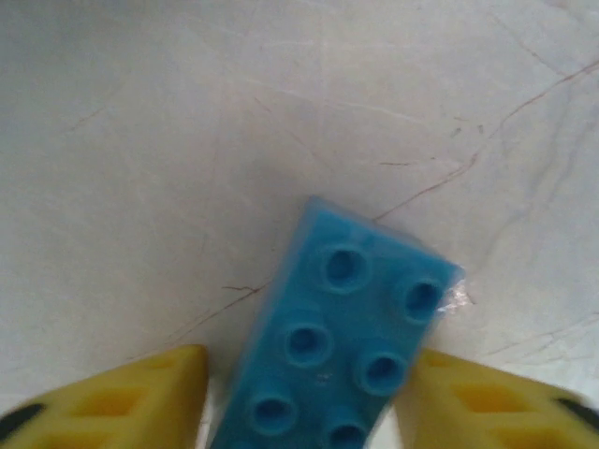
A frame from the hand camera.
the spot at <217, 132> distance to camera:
81 millimeters
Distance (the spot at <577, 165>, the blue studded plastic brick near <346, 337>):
69 millimeters
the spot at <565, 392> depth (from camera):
65 millimeters
